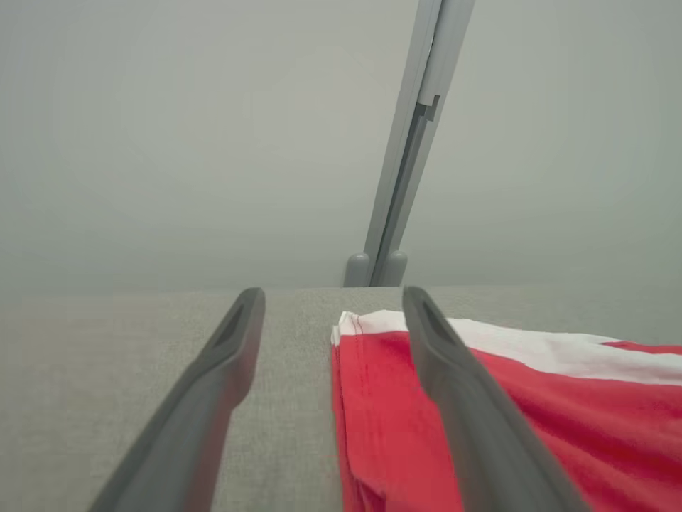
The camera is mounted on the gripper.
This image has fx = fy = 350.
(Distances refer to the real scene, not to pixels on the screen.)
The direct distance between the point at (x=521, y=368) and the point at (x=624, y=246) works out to 73.1 centimeters.
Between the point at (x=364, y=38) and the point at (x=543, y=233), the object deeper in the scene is the point at (x=543, y=233).
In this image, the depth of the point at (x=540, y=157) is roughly 58.5 centimeters.
